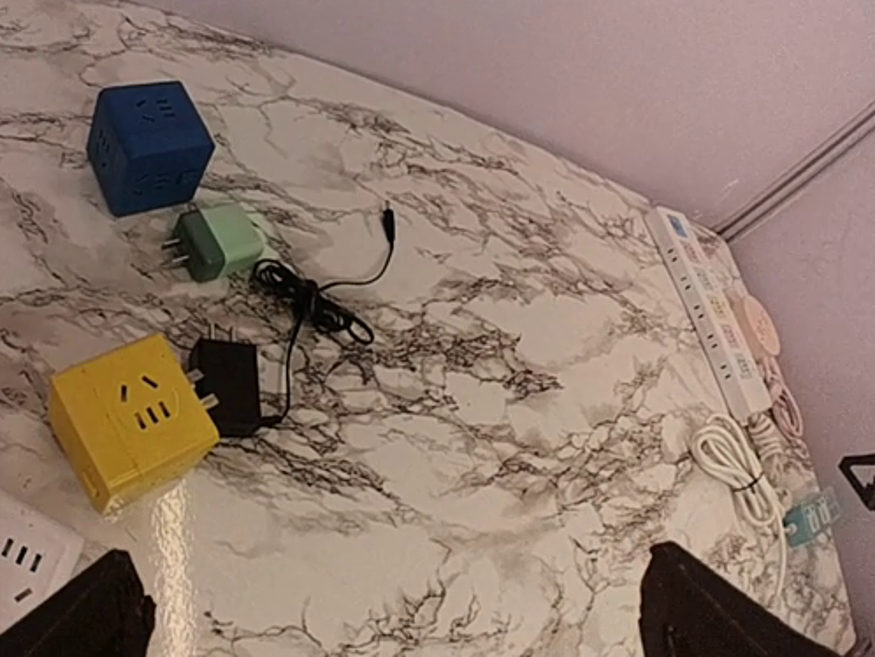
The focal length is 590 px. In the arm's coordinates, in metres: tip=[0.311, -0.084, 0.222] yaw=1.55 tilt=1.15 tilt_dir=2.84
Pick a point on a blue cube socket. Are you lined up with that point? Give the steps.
Blue cube socket: pixel (151, 144)
Going straight down, the gripper lands at: (166, 621)
Error right in the image ≈ -0.066 m
Error up in the image ≈ 0.242 m
Image right, in the arm's axes = (cos(yaw), sin(yaw)) = (cos(1.55), sin(1.55)) = (0.021, 1.000)
Image up, in the arm's axes = (-sin(yaw), cos(yaw)) = (-1.000, 0.021)
Move = error right × image right + error up × image up = -0.066 × (0.021, 1.000) + 0.242 × (-1.000, 0.021) = (-0.243, -0.061) m
New position = tip + move = (0.311, -0.084) + (-0.243, -0.061) = (0.068, -0.145) m
Distance to move = √((-0.243)² + (-0.061)²) = 0.251 m
Lined up (within 0.02 m)? 0.251 ≥ 0.02, so no
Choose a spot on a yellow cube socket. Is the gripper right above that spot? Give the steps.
Yellow cube socket: pixel (127, 417)
Going straight down, the gripper lands at: (166, 621)
Error right in the image ≈ -0.039 m
Error up in the image ≈ 0.081 m
Image right, in the arm's axes = (cos(yaw), sin(yaw)) = (cos(1.55), sin(1.55)) = (0.021, 1.000)
Image up, in the arm's axes = (-sin(yaw), cos(yaw)) = (-1.000, 0.021)
Move = error right × image right + error up × image up = -0.039 × (0.021, 1.000) + 0.081 × (-1.000, 0.021) = (-0.082, -0.037) m
New position = tip + move = (0.311, -0.084) + (-0.082, -0.037) = (0.229, -0.121) m
Distance to move = √((-0.082)² + (-0.037)²) = 0.090 m
Lined up (within 0.02 m)? 0.090 ≥ 0.02, so no
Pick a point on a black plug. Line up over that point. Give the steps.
Black plug: pixel (222, 364)
Going straight down, the gripper lands at: (166, 621)
Error right in the image ≈ 0.007 m
Error up in the image ≈ 0.136 m
Image right, in the arm's axes = (cos(yaw), sin(yaw)) = (cos(1.55), sin(1.55)) = (0.021, 1.000)
Image up, in the arm's axes = (-sin(yaw), cos(yaw)) = (-1.000, 0.021)
Move = error right × image right + error up × image up = 0.007 × (0.021, 1.000) + 0.136 × (-1.000, 0.021) = (-0.136, 0.010) m
New position = tip + move = (0.311, -0.084) + (-0.136, 0.010) = (0.175, -0.074) m
Distance to move = √((-0.136)² + 0.010²) = 0.136 m
Lined up before moving (within 0.02 m)? 0.136 ≥ 0.02, so no
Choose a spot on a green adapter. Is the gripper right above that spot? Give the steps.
Green adapter: pixel (218, 243)
Going straight down, the gripper lands at: (166, 621)
Error right in the image ≈ -0.007 m (measured parallel to the ground, though from here the point appears right of the landing spot)
Error up in the image ≈ 0.215 m
Image right, in the arm's axes = (cos(yaw), sin(yaw)) = (cos(1.55), sin(1.55)) = (0.021, 1.000)
Image up, in the arm's axes = (-sin(yaw), cos(yaw)) = (-1.000, 0.021)
Move = error right × image right + error up × image up = -0.007 × (0.021, 1.000) + 0.215 × (-1.000, 0.021) = (-0.215, -0.002) m
New position = tip + move = (0.311, -0.084) + (-0.215, -0.002) = (0.096, -0.086) m
Distance to move = √((-0.215)² + (-0.002)²) = 0.215 m
Lined up (within 0.02 m)? 0.215 ≥ 0.02, so no
